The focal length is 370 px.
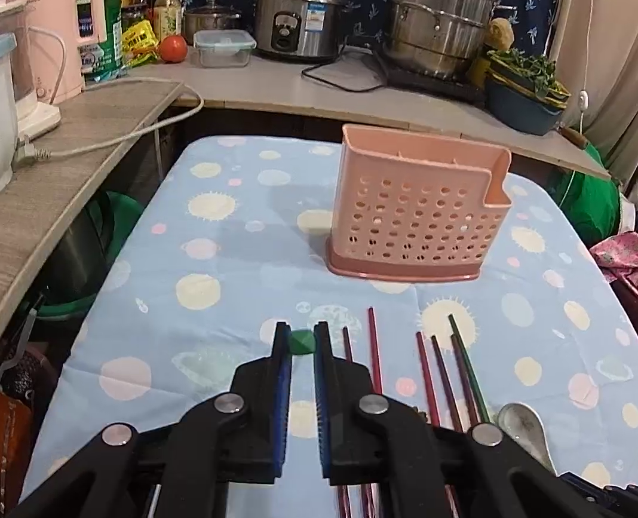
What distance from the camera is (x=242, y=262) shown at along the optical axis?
0.390 metres

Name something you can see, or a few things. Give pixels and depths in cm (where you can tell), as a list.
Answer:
- rack (419, 222): 34.4 cm
- table (206, 279): 36.5 cm
- green chopstick (302, 342)

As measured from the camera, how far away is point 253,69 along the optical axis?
2.576 ft

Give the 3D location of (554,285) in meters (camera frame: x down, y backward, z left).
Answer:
(0.040, -0.419, -0.315)

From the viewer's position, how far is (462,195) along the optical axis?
325 millimetres

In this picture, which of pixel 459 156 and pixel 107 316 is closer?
pixel 107 316

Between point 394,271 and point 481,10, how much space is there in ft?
2.445

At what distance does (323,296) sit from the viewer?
0.371 meters

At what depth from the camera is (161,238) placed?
15.67 inches

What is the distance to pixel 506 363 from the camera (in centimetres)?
32.8

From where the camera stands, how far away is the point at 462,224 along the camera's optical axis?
0.349 metres

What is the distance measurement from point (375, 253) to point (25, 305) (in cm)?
52.3

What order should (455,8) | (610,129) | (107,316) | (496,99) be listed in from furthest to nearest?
(610,129) → (496,99) → (455,8) → (107,316)

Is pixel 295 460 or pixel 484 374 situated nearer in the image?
pixel 295 460

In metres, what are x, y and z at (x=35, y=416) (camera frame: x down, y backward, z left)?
(0.252, -0.400, 0.428)

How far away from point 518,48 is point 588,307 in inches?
38.49

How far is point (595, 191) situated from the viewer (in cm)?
86.3

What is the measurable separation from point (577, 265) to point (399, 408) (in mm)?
537
